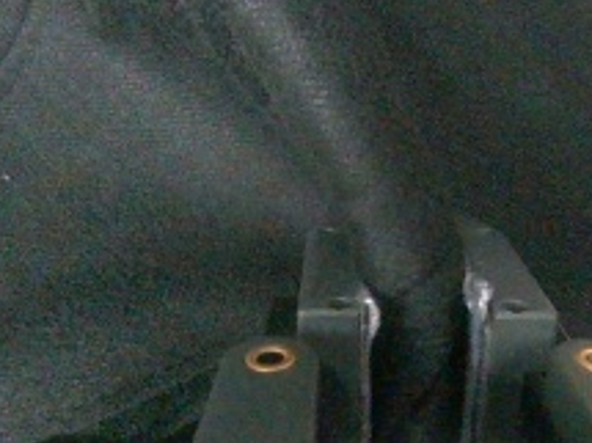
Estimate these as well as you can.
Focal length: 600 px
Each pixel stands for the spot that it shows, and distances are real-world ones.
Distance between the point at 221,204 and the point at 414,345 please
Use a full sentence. The actual distance between the point at 221,204 and the point at 414,345 is close to 9.8 centimeters.
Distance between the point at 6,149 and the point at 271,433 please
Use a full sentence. The actual distance between the point at 6,149 and the point at 271,433 is close to 15.5 centimeters.
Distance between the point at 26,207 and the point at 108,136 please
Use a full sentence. The actual distance between the point at 26,207 and the point at 108,136 is close to 3.2 centimeters.
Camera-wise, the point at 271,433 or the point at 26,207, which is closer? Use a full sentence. Weighing the point at 271,433 against the point at 26,207 for camera distance, the nearer is the point at 271,433.
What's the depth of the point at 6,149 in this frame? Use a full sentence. As far as I can tell, the point at 6,149 is 18.6 centimeters from the camera.
